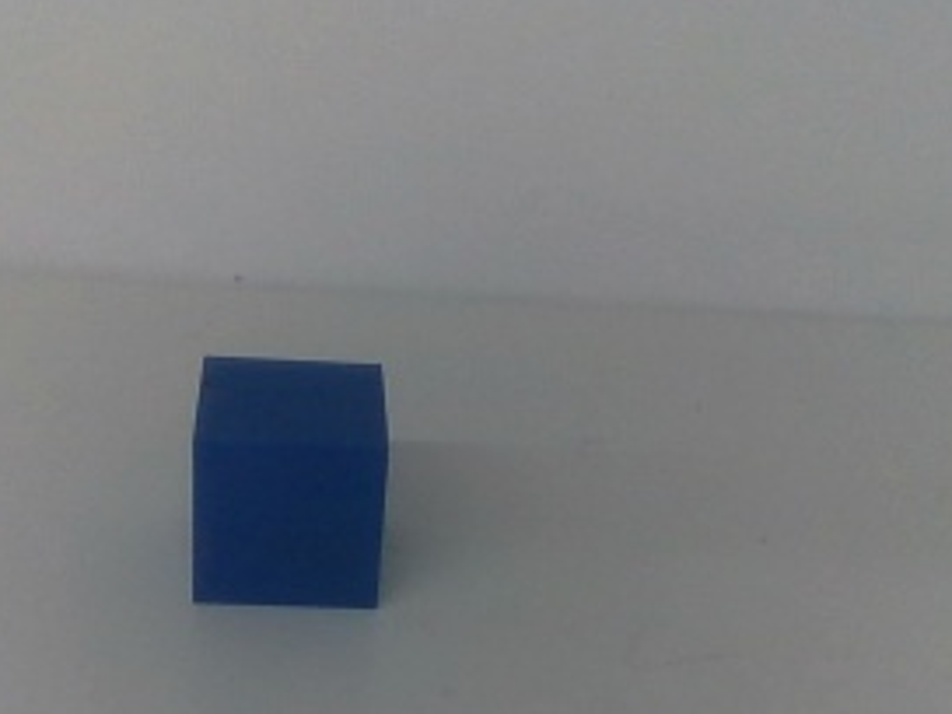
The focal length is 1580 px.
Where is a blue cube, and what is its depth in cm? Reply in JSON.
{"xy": [292, 484], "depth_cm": 41.5}
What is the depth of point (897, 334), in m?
0.63
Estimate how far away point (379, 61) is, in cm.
58.4
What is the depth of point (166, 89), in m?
0.59
